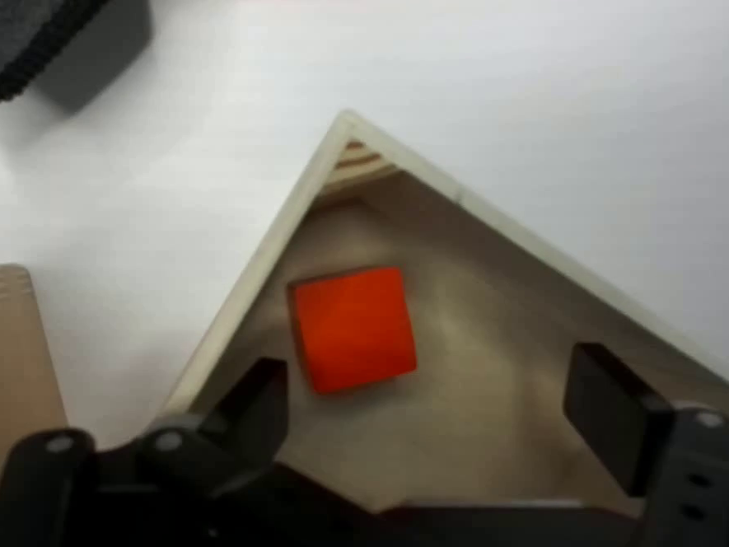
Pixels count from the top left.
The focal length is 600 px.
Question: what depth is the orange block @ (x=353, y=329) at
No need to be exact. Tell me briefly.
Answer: 7 inches from the camera.

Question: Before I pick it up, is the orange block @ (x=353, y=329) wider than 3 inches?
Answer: no

